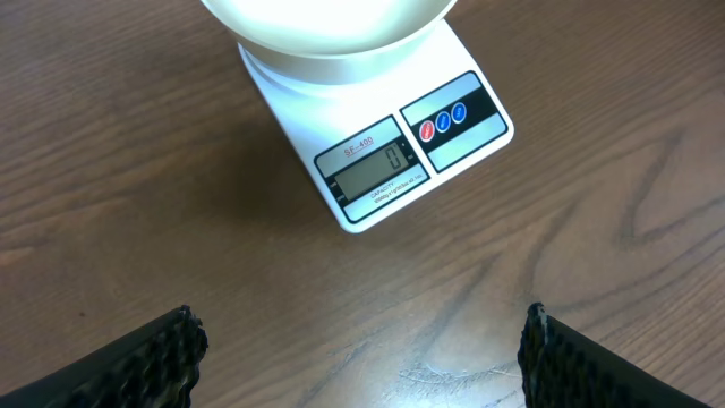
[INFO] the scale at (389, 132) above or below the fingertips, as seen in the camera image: above
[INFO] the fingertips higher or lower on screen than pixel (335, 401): higher
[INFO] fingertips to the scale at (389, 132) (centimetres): 19.3
